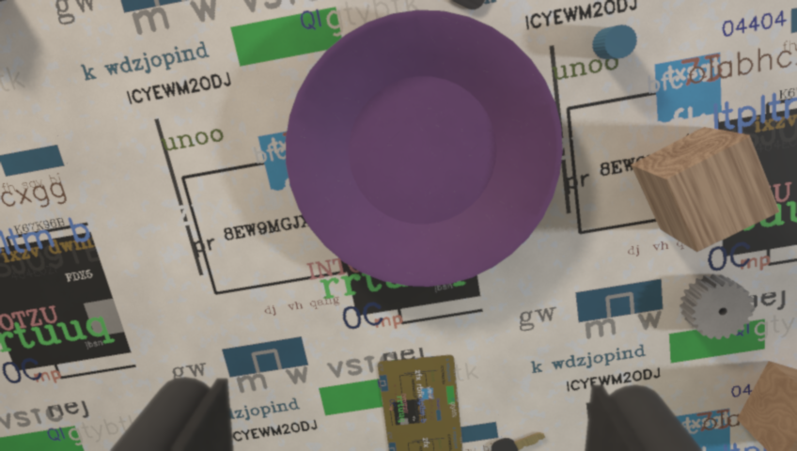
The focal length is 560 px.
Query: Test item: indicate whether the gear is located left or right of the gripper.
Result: right
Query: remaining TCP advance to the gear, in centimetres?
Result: 24.9
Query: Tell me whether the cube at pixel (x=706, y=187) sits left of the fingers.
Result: no
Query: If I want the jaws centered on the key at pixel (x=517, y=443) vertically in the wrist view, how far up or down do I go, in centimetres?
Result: 19.2 down
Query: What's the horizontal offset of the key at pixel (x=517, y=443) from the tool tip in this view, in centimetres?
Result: 7.8 right
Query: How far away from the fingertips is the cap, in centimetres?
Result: 27.9
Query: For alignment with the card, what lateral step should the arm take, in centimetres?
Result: 0.9 right
